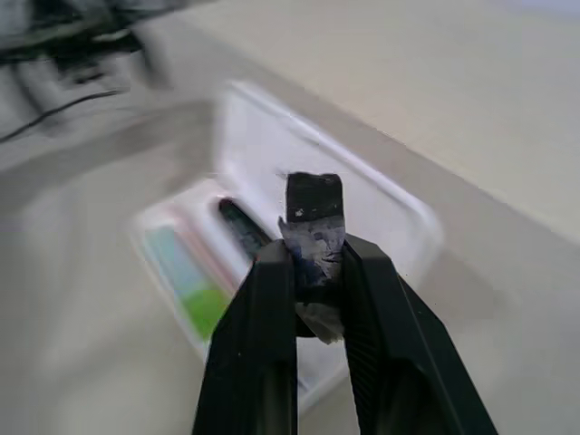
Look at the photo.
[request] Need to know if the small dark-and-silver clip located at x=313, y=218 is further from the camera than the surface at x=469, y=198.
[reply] nope
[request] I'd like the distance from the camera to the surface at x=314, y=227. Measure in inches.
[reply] 3.5 in
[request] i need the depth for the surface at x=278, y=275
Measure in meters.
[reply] 0.072 m
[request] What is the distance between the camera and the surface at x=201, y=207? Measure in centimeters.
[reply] 31.8 cm
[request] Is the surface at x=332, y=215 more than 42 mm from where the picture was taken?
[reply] yep
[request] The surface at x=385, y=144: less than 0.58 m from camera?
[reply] yep
